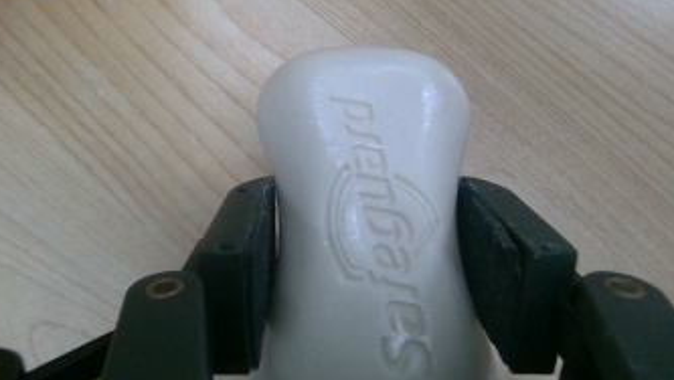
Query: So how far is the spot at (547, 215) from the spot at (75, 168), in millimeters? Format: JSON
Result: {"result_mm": 146}
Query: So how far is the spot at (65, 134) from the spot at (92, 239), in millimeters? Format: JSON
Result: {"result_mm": 35}
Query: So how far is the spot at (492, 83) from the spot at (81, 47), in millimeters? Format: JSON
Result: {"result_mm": 133}
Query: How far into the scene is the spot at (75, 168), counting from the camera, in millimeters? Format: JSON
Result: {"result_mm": 136}
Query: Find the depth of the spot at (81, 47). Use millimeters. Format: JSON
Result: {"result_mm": 142}
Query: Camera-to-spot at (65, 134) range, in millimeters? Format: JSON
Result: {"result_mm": 138}
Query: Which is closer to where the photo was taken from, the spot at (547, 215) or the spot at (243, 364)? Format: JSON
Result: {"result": "spot at (243, 364)"}
